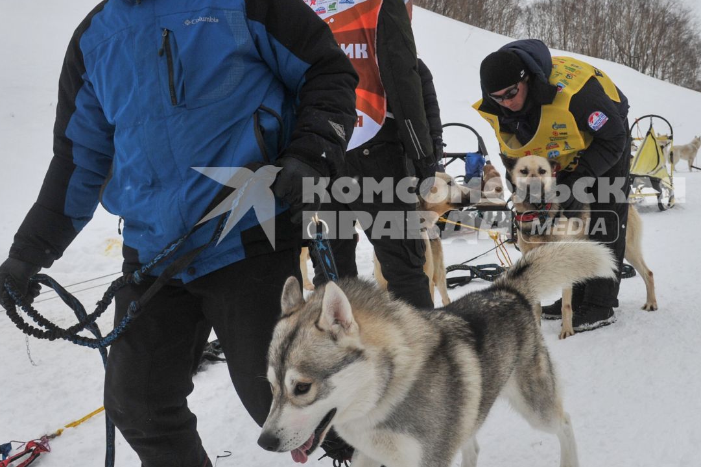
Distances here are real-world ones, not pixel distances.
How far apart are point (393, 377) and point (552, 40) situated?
1765 inches

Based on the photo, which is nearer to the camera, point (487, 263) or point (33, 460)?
point (33, 460)

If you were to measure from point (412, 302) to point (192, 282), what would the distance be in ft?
3.42

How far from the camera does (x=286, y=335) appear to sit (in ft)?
6.02

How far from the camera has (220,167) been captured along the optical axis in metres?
1.88

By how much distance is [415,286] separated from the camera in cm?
273

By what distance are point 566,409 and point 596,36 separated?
46951 millimetres

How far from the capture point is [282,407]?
1818mm

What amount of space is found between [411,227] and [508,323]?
553 millimetres

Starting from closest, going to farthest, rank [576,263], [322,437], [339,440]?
[322,437]
[339,440]
[576,263]

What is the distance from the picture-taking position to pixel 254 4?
1882 mm

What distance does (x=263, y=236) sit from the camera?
1.94 meters

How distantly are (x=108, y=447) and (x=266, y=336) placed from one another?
1.94ft

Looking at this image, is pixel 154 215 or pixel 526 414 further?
pixel 526 414

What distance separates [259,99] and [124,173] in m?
0.43

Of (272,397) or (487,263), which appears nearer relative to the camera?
(272,397)

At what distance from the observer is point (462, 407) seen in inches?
80.2

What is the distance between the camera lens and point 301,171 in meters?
1.78

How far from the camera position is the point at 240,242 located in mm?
1909

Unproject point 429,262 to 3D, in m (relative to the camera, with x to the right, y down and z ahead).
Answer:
(0.59, 0.22, 4.89)

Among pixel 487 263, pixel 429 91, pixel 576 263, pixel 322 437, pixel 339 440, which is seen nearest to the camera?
pixel 322 437

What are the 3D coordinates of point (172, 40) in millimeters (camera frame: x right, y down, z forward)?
(-470, -518, 1838)

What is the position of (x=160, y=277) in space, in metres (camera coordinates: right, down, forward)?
(-0.50, 0.12, 1.86)
